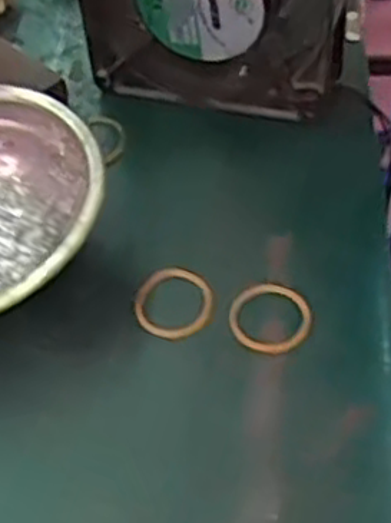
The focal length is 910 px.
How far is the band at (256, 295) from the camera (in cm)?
36.1
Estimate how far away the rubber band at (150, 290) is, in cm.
37.0
